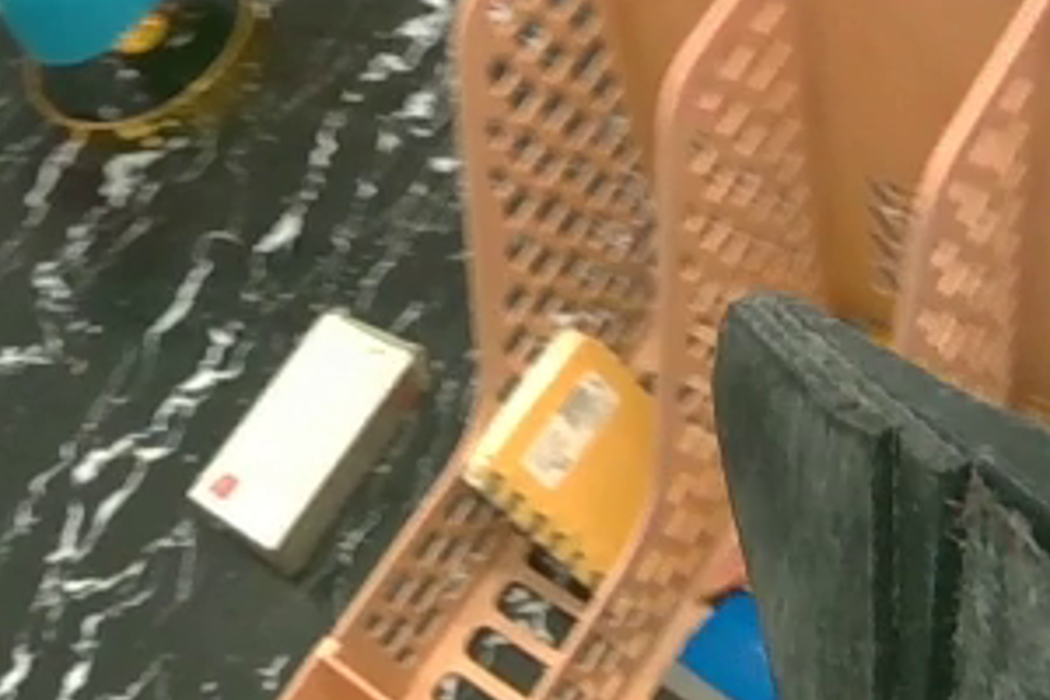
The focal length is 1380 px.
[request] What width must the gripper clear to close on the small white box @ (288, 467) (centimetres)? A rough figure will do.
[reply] 6 centimetres
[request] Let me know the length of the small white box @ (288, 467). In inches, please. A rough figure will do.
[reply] 5 inches
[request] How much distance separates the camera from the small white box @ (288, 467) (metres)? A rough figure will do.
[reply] 0.64 metres
